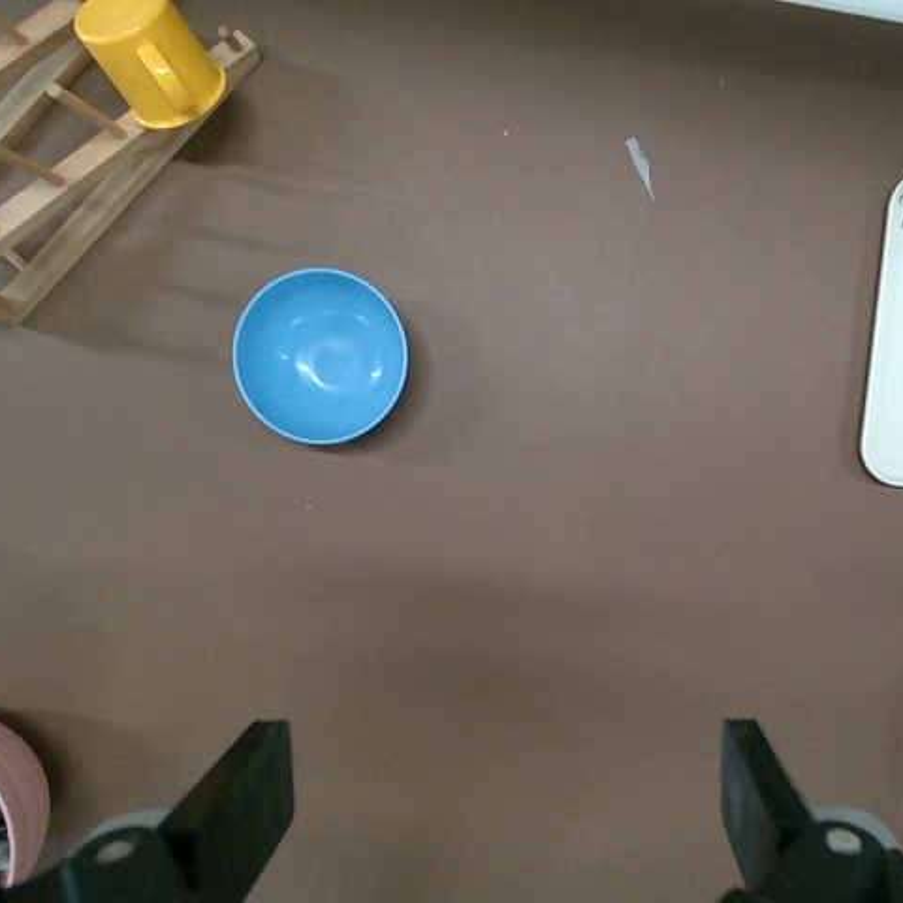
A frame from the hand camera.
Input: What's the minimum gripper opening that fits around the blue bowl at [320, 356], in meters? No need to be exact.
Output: That'd be about 0.13m.
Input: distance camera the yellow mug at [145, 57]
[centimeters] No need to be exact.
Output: Maybe 49cm.
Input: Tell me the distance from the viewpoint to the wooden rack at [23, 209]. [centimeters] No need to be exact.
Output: Depth: 53cm.
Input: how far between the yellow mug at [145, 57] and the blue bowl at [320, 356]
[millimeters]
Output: It comes to 232mm.
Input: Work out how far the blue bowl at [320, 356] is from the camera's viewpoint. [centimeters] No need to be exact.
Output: Roughly 60cm from the viewpoint.
